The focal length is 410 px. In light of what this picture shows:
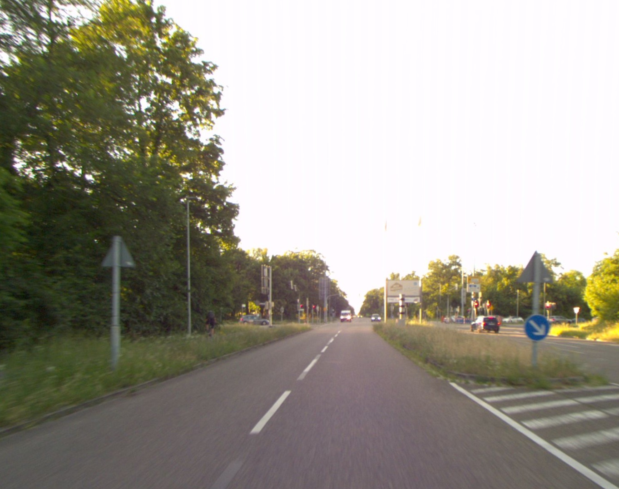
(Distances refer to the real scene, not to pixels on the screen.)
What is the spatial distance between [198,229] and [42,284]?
1622 centimetres

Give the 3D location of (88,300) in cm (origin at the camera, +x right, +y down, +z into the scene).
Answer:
(-805, 218, 1594)

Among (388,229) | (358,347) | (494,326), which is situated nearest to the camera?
(358,347)

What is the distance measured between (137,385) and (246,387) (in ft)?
8.07

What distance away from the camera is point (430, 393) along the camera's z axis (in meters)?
8.08

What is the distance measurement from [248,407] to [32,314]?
939cm

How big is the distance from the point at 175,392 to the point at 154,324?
14135 millimetres

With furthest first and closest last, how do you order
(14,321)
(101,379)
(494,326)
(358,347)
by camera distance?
(494,326)
(358,347)
(14,321)
(101,379)

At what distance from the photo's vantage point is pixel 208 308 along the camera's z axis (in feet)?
97.2

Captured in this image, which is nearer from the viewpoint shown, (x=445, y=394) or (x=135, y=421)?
(x=135, y=421)

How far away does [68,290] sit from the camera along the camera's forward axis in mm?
15405

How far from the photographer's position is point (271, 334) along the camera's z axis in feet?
84.0

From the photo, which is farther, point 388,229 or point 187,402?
point 388,229

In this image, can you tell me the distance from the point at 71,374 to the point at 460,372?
8.53 meters

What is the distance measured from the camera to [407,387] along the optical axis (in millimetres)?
8942

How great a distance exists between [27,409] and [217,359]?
8781 millimetres

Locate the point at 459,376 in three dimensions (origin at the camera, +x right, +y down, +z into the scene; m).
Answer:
(3.63, 3.14, 9.22)

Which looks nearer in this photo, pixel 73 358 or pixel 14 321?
pixel 73 358

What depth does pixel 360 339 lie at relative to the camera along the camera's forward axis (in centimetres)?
2449

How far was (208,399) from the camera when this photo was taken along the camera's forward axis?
27.6 ft

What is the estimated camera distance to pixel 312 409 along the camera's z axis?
6.93 m

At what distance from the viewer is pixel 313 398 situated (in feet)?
26.0

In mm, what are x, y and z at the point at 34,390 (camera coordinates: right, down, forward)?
(-4444, 2413, 6858)
